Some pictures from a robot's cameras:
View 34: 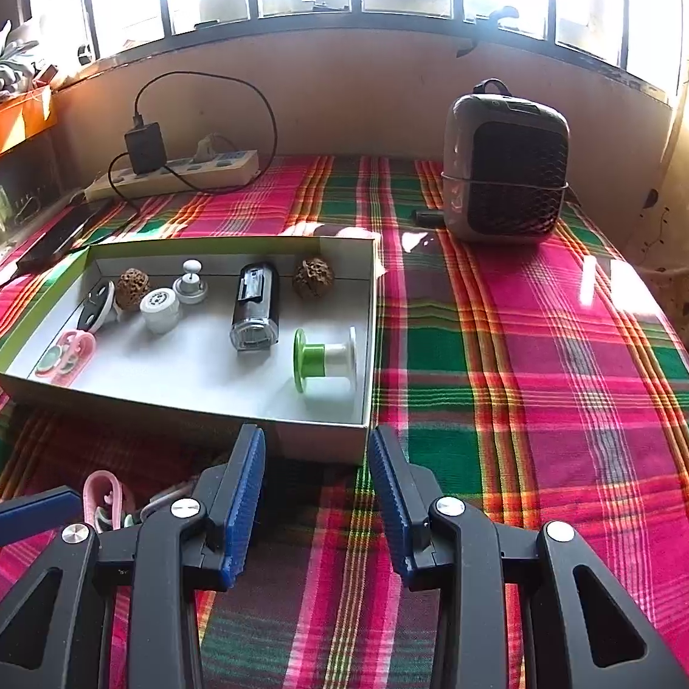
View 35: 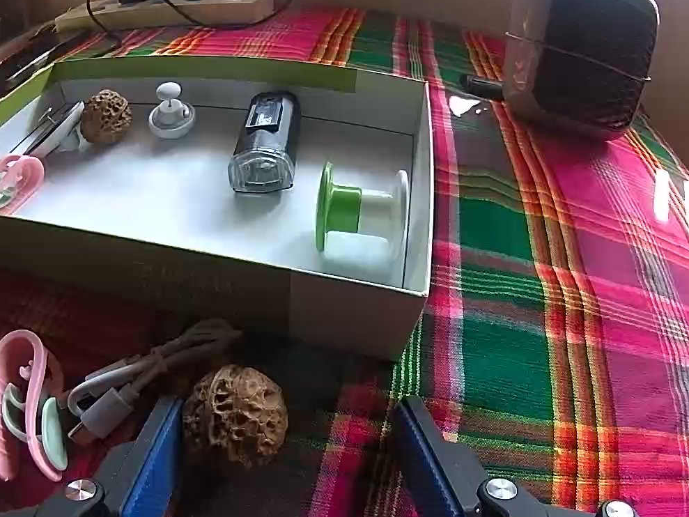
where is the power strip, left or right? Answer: Left
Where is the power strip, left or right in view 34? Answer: Left
